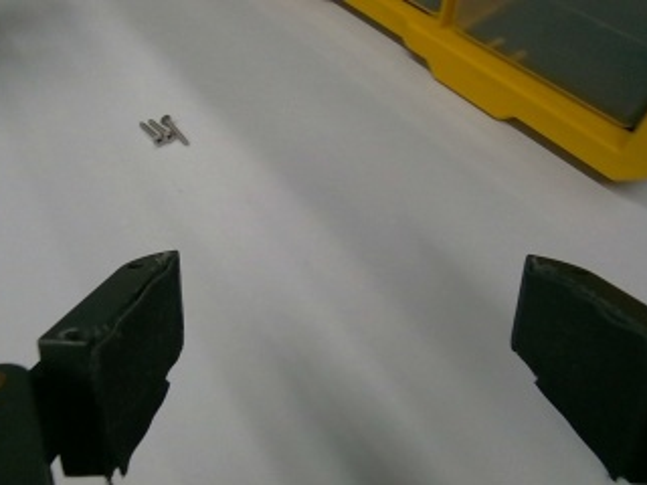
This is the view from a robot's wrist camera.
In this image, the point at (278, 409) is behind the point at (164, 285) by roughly 0.085 meters.
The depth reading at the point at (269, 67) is 0.285 meters.
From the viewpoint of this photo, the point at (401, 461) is 0.158 meters away.
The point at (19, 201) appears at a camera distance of 0.233 meters.
